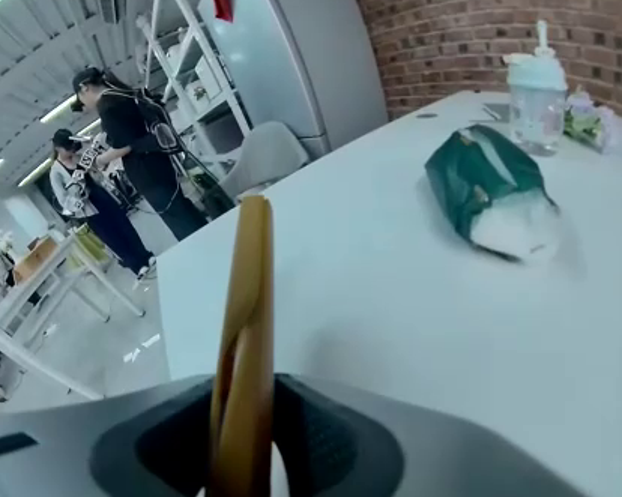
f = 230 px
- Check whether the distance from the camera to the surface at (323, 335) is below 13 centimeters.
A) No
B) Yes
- A
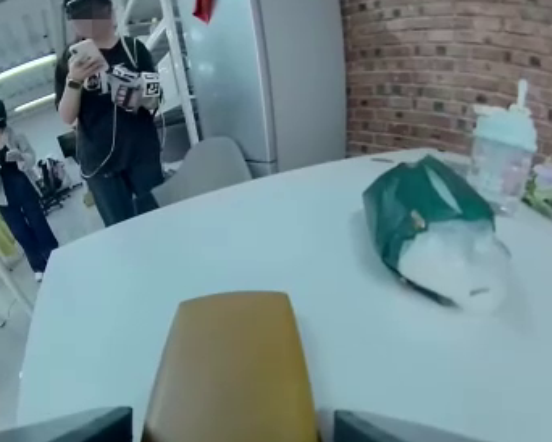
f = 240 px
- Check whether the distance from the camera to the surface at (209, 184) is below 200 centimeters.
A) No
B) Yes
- B
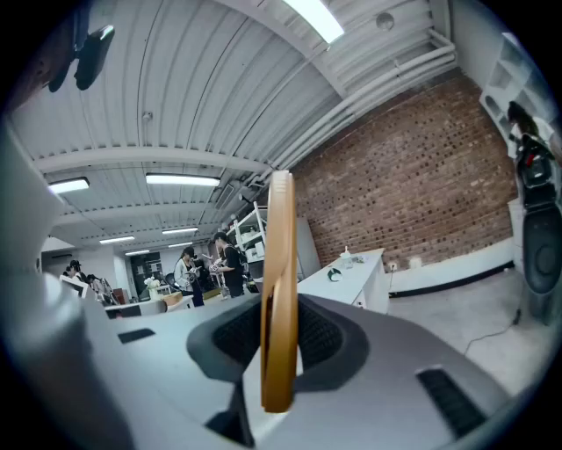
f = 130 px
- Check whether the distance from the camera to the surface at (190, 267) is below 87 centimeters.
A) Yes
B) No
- B
